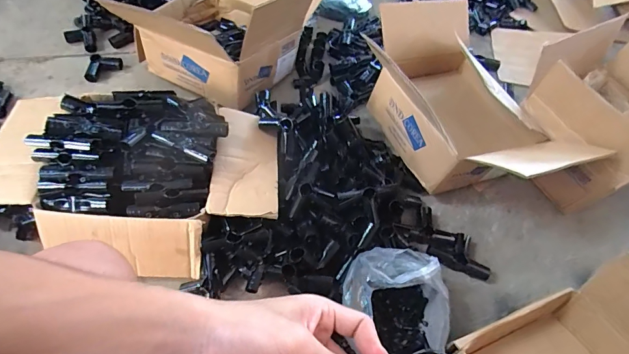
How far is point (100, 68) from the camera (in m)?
1.02
